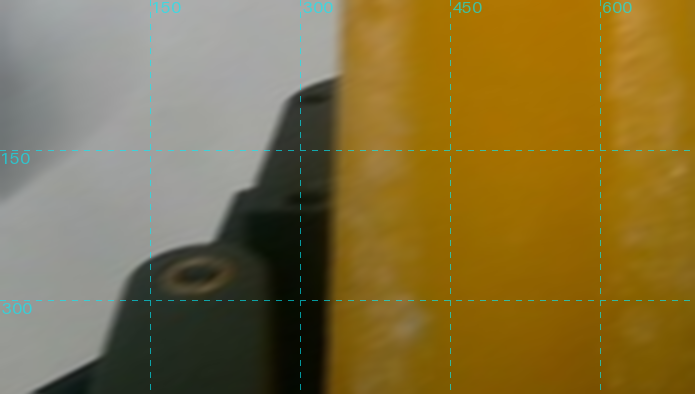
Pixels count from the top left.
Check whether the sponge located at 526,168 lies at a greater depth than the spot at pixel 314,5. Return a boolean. False
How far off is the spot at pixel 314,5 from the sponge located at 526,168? 6.5 in
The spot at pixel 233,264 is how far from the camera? 3.2 in
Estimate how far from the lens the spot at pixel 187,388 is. 2.6 in
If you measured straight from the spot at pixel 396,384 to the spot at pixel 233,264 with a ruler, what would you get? 0.8 in
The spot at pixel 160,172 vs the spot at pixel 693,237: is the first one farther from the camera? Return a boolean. True
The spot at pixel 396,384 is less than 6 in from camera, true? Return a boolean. True
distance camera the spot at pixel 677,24 2.9 in
